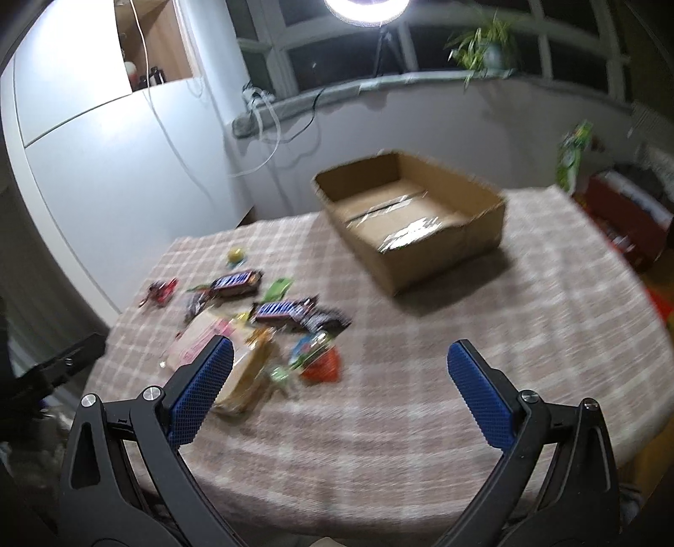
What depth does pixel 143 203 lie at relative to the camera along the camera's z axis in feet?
1.437

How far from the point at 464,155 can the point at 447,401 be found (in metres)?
0.724

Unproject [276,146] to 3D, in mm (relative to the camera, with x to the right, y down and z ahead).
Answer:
(-195, -374, 737)

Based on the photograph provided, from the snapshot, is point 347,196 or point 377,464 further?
point 347,196

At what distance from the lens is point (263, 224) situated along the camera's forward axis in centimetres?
45.1

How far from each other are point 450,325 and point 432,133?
633 millimetres

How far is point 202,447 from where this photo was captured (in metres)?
0.163

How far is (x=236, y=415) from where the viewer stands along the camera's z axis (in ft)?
0.611

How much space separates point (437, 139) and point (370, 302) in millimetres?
616

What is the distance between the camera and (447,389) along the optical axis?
16.7 cm

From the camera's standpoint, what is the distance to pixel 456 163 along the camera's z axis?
2.246 ft

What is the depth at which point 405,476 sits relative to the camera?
125 millimetres

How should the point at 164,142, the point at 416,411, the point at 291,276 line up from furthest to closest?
1. the point at 164,142
2. the point at 291,276
3. the point at 416,411

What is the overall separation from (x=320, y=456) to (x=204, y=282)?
307 millimetres

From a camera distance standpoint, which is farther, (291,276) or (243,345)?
(291,276)

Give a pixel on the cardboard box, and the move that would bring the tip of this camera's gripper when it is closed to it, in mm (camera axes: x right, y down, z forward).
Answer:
(421, 219), offset (113, -101, 212)

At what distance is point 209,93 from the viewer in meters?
0.619

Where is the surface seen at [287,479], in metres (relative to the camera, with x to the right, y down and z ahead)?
(-0.037, 0.155, 0.138)
